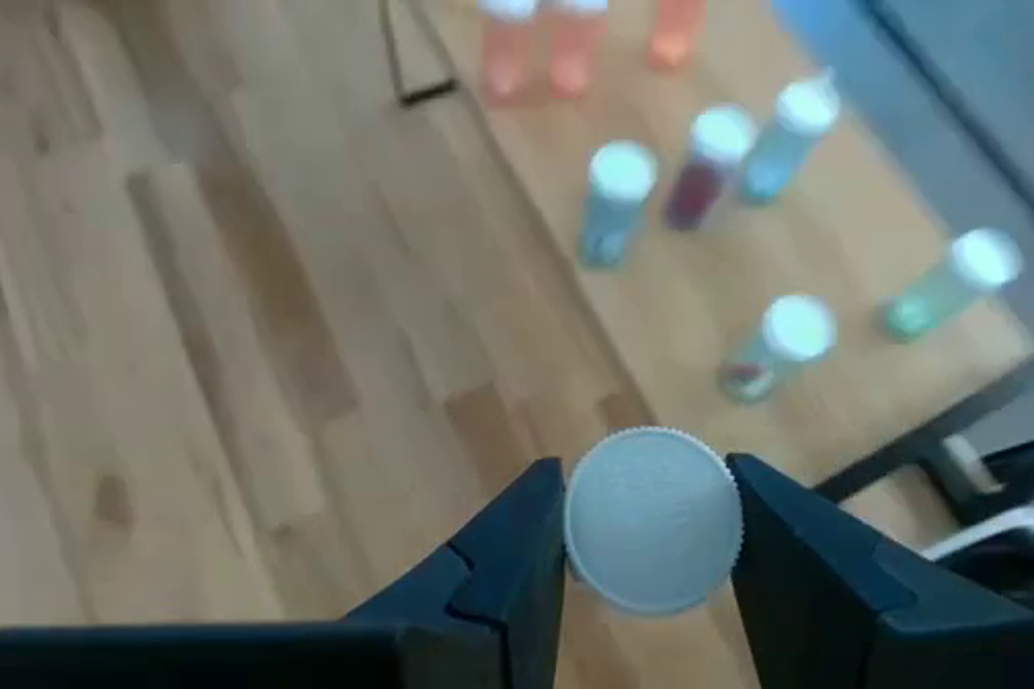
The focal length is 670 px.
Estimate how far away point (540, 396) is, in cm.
45.0
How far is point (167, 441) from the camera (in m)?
0.405
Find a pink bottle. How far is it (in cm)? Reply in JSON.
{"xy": [577, 64], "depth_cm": 33.6}
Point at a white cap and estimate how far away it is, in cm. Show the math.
Pixel: (801, 318)
Endpoints: (762, 328), (836, 328)
Span in pixels = 836 − 762 = 74 px
True span ≈ 2.9 cm
Distance = focal length × true span / span in pixels = 670 × 2.9 / 74 = 26.3 cm
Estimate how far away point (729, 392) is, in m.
0.307
